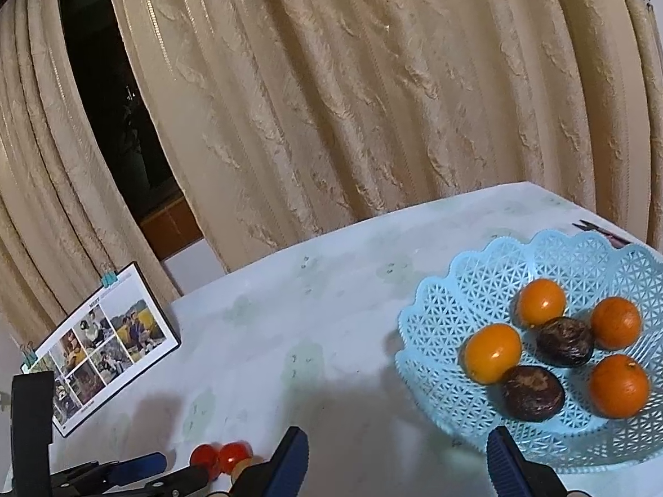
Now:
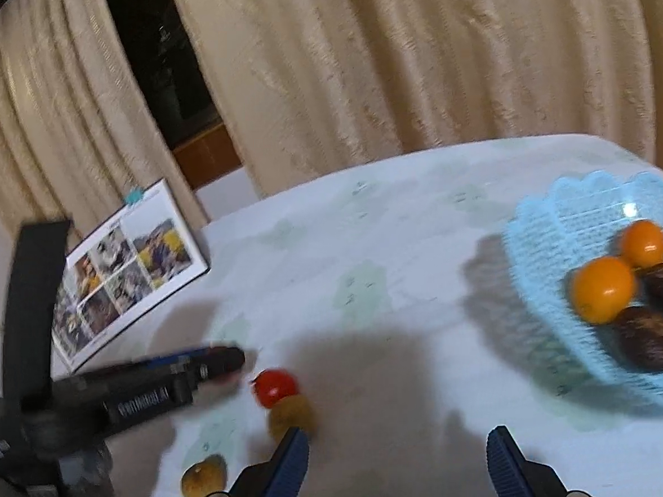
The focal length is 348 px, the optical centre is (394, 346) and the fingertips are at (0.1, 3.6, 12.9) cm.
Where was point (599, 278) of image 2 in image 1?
[485, 344]
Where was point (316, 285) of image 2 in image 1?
[267, 361]
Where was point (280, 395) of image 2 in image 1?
[237, 461]
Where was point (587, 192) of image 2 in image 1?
[488, 260]
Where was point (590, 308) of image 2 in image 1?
[477, 372]
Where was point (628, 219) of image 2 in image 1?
[529, 278]
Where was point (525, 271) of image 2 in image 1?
[421, 346]
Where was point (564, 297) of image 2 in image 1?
[459, 363]
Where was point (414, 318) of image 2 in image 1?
[342, 389]
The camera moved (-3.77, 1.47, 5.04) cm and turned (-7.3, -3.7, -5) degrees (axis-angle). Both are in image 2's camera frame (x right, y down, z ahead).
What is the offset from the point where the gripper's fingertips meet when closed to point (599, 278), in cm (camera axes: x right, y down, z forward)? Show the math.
Same point in image 1: (485, 344)
Lens distortion: too large to triangulate
Depth by eye ≈ 16.1 cm
Right of the camera ≈ 11.0 cm
Down from the camera ≈ -3.6 cm
Offset = (right, down, depth) - fingertips = (11.0, -3.6, 16.1) - (0.1, 3.6, 12.9) = (10.9, -7.2, 3.2) cm
Is that point where the fingertips would close? no
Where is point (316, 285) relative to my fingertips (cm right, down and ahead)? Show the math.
Same point in image 1: (267, 361)
Lens distortion: too large to triangulate
Depth by eye ≈ 28.9 cm
Right of the camera ≈ -6.7 cm
Down from the camera ≈ -5.2 cm
Offset = (right, down, depth) - fingertips = (-6.7, -5.2, 28.9) - (0.1, 3.6, 12.9) = (-6.8, -8.8, 16.0) cm
Is that point where the fingertips would close? no
